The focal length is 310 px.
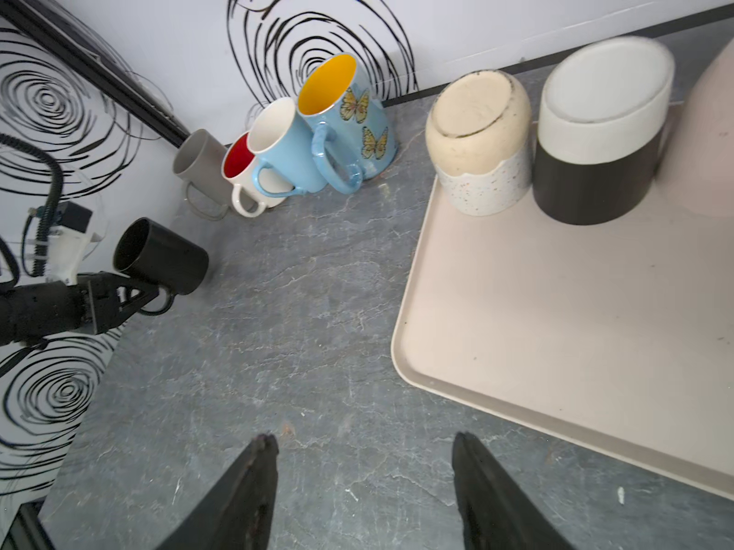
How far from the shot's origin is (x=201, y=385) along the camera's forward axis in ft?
1.435

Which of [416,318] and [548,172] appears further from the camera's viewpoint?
[416,318]

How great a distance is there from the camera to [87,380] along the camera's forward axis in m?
0.616

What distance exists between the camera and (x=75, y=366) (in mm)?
601

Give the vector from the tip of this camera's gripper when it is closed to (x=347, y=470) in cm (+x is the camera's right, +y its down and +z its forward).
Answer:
(-1.7, 12.5, 20.0)

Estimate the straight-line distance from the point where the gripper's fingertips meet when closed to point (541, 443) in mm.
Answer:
203

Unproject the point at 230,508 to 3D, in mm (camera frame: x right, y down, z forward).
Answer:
(-28, 45, 63)

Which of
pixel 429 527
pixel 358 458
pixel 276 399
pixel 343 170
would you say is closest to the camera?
pixel 429 527

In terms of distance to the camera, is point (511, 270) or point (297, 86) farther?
point (297, 86)

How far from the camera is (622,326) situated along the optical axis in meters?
0.232

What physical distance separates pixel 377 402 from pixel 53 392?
0.671 m

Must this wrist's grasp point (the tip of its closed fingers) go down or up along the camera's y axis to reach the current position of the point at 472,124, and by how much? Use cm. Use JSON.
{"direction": "up", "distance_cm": 16.3}

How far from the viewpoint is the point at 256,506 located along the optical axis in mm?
76

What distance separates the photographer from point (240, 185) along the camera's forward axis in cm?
45.0

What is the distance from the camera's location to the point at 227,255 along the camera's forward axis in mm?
522

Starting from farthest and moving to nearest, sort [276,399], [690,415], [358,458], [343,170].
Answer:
1. [343,170]
2. [276,399]
3. [358,458]
4. [690,415]

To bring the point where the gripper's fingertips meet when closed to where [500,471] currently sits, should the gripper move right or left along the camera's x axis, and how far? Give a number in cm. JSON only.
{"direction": "right", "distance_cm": 3.4}

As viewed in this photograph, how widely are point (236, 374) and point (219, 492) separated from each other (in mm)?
380

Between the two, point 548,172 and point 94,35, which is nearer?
point 548,172

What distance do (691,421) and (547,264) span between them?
0.130m

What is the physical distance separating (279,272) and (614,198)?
38.2cm

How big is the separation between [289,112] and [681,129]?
0.389 meters

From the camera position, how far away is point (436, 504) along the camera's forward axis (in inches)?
9.87

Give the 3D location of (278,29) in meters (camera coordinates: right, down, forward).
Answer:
(-0.133, -0.344, 0.455)

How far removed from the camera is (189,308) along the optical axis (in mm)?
520

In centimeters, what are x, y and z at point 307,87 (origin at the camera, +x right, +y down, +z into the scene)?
(-7.2, -21.1, 36.6)

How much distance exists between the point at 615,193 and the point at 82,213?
54.8 cm
